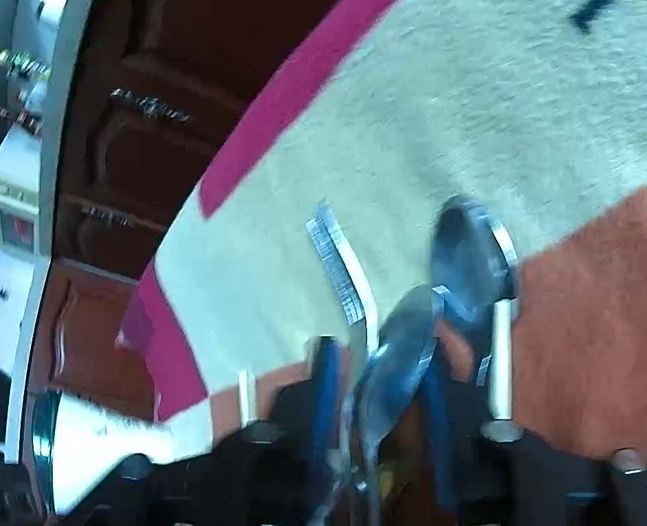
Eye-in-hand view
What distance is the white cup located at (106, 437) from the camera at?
31.2 centimeters
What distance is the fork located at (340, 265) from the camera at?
15.6 centimeters
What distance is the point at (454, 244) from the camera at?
12.1 centimeters
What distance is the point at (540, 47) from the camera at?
8.7 centimeters
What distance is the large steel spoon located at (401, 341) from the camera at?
11.3 centimeters
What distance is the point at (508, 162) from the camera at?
10.5 centimeters
